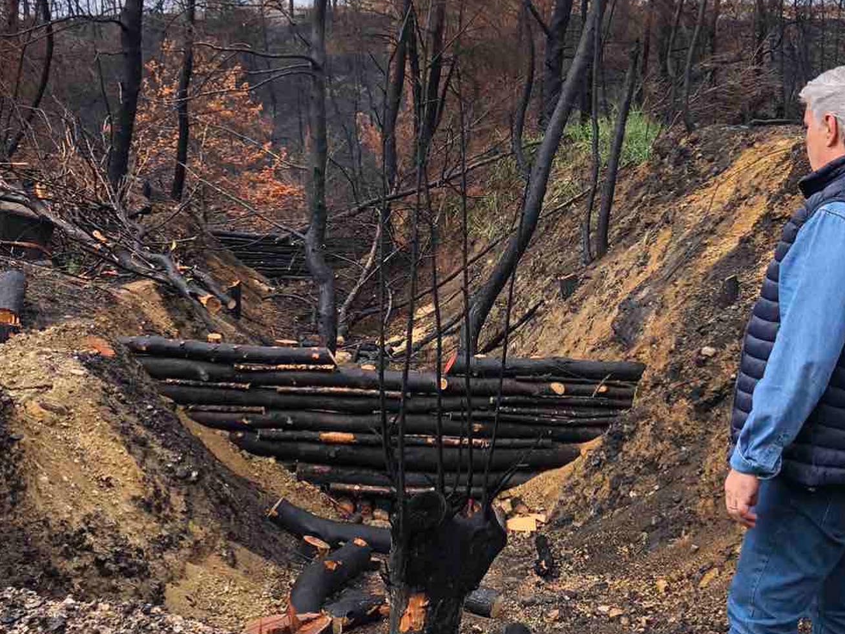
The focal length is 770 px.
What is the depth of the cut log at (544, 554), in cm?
409.0
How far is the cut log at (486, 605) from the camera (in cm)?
360.7
